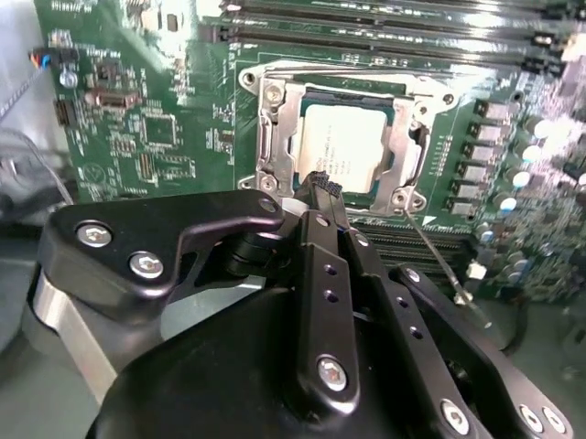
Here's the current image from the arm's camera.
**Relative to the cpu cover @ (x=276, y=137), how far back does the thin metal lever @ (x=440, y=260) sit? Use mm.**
30mm.

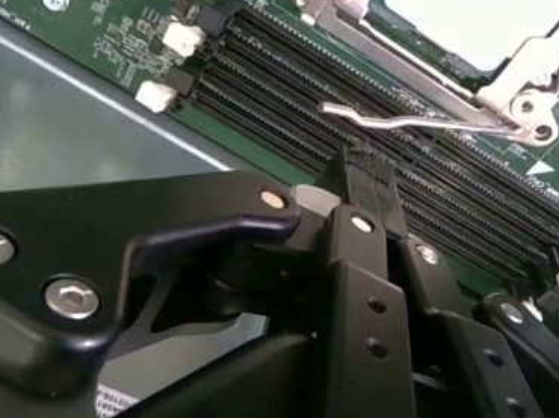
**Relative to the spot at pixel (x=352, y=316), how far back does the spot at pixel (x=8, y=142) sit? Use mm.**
71mm.

